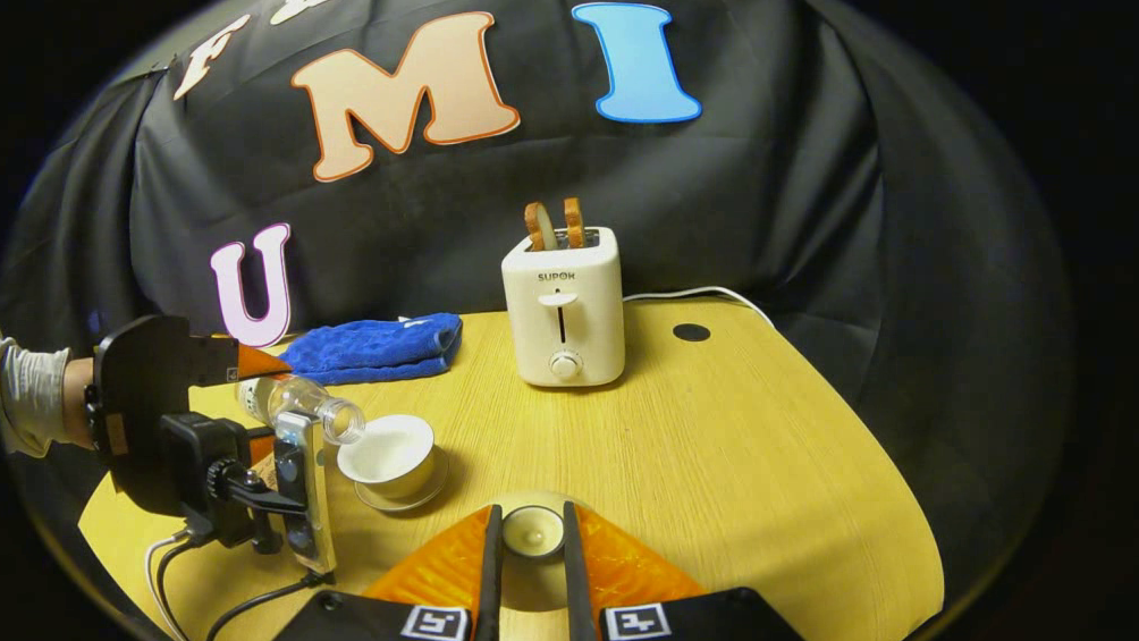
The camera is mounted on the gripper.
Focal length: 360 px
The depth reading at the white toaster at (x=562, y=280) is 34.1 cm.
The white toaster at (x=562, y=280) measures 11.7 cm across.
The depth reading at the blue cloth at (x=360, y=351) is 52.4 cm.
